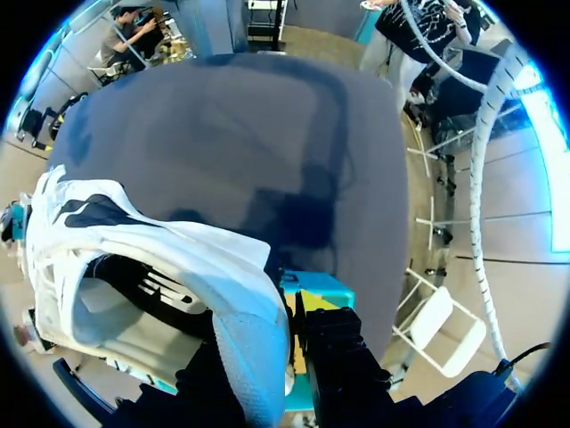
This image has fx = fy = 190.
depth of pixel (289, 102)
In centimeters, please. It's roughly 43.3 cm from the lens.
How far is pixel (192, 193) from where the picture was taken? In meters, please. Depth: 0.396 m.
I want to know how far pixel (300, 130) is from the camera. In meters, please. Pixel (300, 130) sits about 0.428 m away.
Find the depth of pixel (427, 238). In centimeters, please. Roughly 127.7 cm from the viewpoint.
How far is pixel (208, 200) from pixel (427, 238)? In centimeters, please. The distance is about 168.1 cm.
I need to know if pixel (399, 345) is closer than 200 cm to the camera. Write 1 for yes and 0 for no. 1
